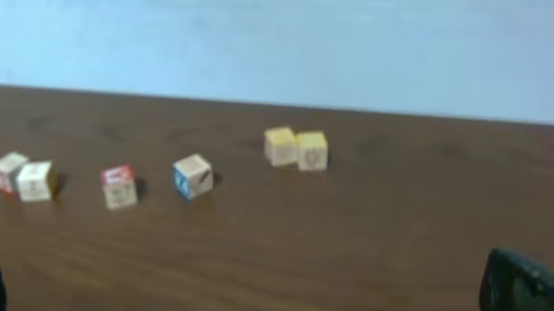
Would the gripper, opening to 0.079 m, be too small for the soccer-ball block near (192, 168)? Format: JSON
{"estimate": false}
Assuming the camera doesn't move, which way should the soccer-ball block near (192, 168) be pushed sideways so it sits in the horizontal centre of the image? Format: JSON
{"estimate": "right"}
Work out the camera-relative left/right, up/down and forward/back move that takes the red-faced cube near (119, 176) to the spot where the soccer-ball block near (192, 168) is. Measure in m. Use signs: + is right and down and forward. Format: JSON
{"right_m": 0.073, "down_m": -0.007, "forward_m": 0.005}
